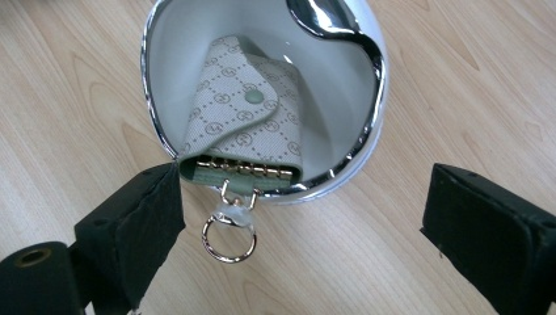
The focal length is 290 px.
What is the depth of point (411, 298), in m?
0.222
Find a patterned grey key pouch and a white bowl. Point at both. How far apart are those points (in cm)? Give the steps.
Patterned grey key pouch: pixel (240, 156), depth ~ 13.9 cm
White bowl: pixel (321, 34), depth ~ 12.2 cm
Difference across the image ~ 6.4 cm
Depth difference = 13.9 - 12.2 = 1.7 cm
Distance = sqrt(difference across the image**2 + depth difference**2) = sqrt(6.4**2 + 1.7**2) = 6.6 cm
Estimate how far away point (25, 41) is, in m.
0.226
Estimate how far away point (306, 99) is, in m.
0.203
